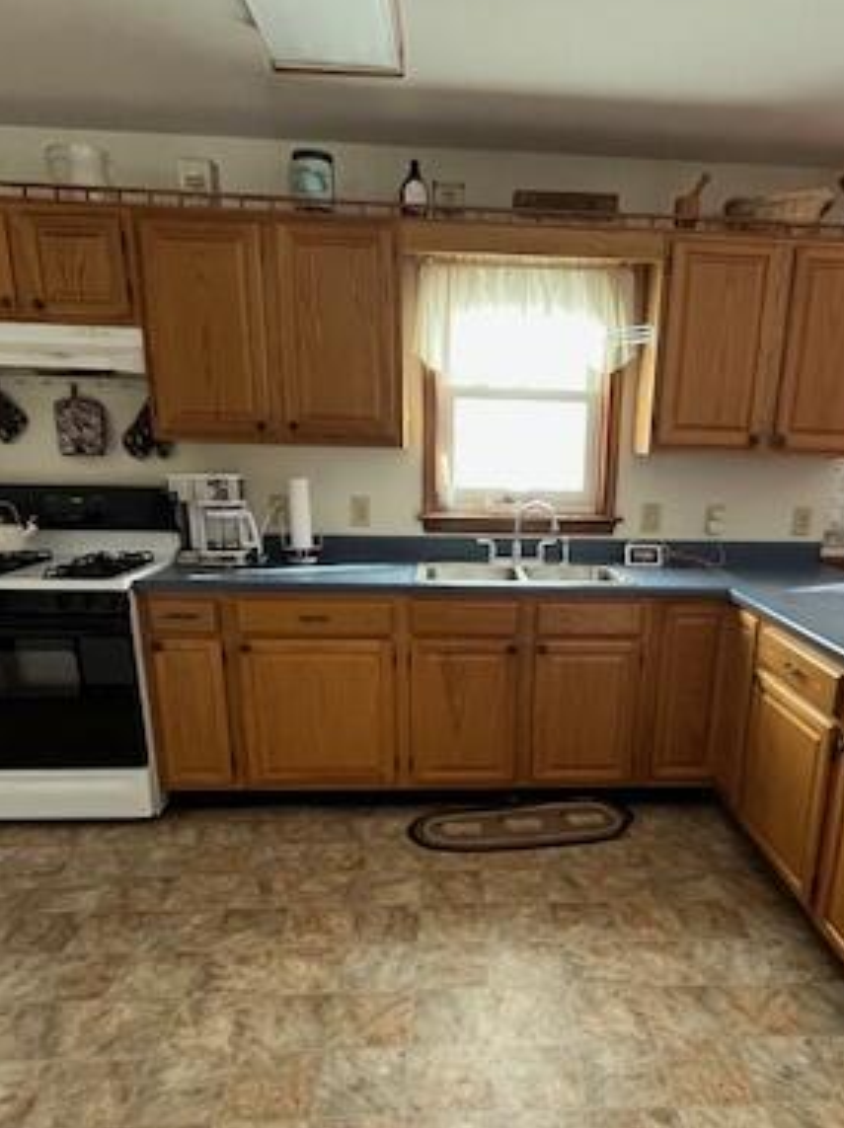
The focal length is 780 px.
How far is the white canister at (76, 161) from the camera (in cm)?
277.5
